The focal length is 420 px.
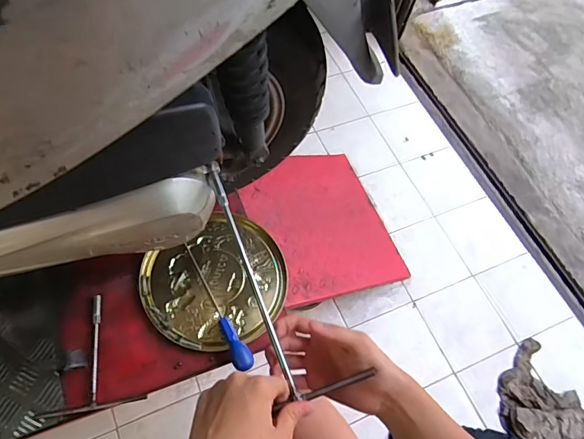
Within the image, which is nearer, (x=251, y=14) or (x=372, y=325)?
(x=251, y=14)

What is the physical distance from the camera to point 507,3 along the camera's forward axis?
6.464 ft

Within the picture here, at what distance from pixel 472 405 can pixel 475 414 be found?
20mm

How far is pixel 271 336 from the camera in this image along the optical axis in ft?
1.457

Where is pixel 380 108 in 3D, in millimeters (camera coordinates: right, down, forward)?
(285, -360, 1422)

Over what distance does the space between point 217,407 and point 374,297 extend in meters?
0.831

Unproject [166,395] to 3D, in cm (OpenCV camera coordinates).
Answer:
(-29.3, 40.9, 95.0)

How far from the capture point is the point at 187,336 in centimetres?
70.7

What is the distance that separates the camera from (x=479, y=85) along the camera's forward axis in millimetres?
1666

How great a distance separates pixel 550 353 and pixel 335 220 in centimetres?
65.9

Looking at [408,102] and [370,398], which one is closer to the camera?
[370,398]

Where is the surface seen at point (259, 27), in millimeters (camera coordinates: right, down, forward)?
(-26, -148, 330)

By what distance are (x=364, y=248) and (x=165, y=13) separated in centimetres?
98.6

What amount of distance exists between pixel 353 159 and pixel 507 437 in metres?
0.837

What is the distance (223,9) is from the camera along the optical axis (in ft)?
0.894

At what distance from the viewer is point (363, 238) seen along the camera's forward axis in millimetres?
1185

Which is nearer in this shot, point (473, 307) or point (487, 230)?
point (473, 307)

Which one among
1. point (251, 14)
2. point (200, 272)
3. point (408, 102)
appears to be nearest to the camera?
point (251, 14)

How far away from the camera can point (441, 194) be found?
132.5 cm

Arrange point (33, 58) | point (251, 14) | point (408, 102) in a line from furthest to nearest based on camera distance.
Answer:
point (408, 102)
point (251, 14)
point (33, 58)

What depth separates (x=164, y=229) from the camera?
513 millimetres

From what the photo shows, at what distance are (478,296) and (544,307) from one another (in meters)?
0.176

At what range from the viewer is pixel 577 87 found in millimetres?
1754
